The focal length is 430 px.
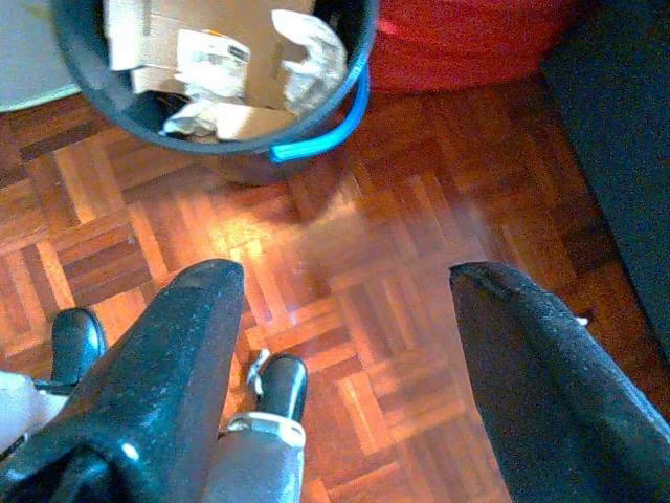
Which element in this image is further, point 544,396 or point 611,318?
point 611,318

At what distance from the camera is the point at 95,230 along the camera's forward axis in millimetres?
648

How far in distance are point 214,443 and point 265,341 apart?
0.594 metres

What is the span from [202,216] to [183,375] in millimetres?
627

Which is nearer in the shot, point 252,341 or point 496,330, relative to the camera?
point 496,330

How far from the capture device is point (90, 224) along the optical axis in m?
0.648

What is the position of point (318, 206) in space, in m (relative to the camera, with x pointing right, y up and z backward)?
(-0.023, 0.066, -0.667)

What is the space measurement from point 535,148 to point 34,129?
2.605ft

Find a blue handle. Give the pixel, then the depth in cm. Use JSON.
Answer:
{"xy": [335, 136], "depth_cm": 44.0}

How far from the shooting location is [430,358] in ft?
2.164

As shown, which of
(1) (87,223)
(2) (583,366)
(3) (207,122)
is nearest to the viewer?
(2) (583,366)

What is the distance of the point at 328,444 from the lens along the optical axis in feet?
2.131

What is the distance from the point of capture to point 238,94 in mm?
509

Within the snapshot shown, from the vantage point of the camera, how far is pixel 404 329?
66.2 centimetres

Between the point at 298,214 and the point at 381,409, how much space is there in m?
0.329

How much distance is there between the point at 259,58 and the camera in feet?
1.586

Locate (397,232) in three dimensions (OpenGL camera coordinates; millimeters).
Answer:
(102, 27, -672)

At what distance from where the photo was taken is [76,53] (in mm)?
395
